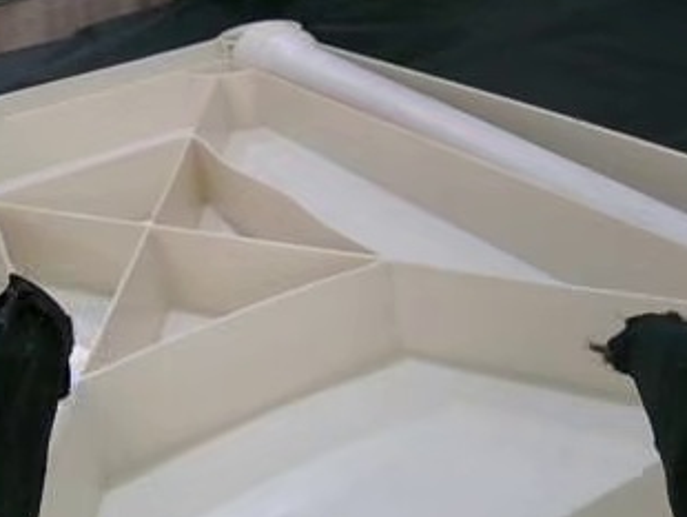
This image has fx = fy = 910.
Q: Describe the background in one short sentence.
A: The background is mostly a very dark surface, with a brownish patch at the top left.
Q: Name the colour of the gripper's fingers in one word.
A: Black
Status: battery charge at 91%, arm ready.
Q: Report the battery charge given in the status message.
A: 91%
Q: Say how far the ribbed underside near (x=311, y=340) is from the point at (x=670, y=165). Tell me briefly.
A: approx 5.9 inches
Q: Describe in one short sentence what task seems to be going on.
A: The gripper seems to be reaching toward or handling a cream-coloured, ribbed plastic-looking object.
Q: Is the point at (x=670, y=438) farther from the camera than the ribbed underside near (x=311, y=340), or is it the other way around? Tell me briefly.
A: The ribbed underside near (x=311, y=340) is farther.
